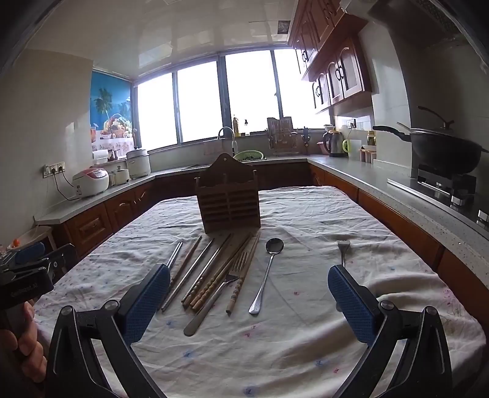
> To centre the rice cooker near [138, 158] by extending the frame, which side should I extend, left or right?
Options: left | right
left
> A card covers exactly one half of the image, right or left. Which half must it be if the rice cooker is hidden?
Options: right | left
left
